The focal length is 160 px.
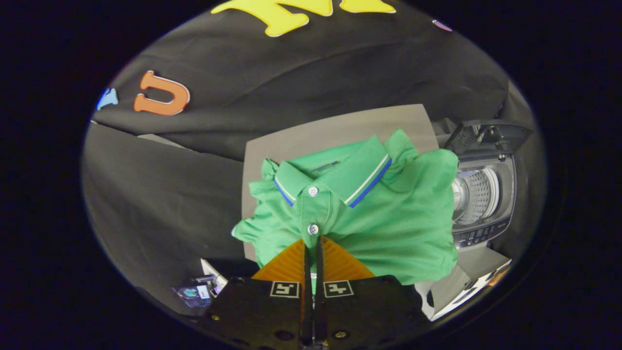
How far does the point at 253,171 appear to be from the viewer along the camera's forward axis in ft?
1.058

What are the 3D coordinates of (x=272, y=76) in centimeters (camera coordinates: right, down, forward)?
(-13.9, -37.3, 38.7)

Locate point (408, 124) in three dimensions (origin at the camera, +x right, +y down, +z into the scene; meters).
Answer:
(0.144, -0.094, 0.197)

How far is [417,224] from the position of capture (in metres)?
0.135

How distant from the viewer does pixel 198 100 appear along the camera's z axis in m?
0.389

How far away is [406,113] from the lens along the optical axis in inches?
7.92

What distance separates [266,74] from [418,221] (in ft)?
1.832

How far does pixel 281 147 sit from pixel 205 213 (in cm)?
78.9

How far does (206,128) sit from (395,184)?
802 millimetres

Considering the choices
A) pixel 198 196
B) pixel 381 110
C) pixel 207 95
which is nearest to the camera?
pixel 381 110

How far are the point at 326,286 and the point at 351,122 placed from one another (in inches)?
10.00

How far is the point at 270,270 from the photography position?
8.2cm

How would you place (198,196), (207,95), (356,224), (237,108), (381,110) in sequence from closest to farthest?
(356,224)
(381,110)
(207,95)
(237,108)
(198,196)

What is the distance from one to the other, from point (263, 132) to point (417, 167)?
747 millimetres

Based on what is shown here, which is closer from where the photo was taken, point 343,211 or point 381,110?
point 343,211

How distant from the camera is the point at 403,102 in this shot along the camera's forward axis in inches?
22.35

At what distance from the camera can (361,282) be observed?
63 millimetres

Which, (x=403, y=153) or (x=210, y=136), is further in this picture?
(x=210, y=136)

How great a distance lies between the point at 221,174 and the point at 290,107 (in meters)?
0.628

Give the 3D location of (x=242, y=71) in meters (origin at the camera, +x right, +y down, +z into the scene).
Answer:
(-0.225, -0.374, 0.331)

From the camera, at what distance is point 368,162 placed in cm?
16.7

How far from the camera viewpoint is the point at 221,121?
1.895 ft

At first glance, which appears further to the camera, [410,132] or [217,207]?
[217,207]
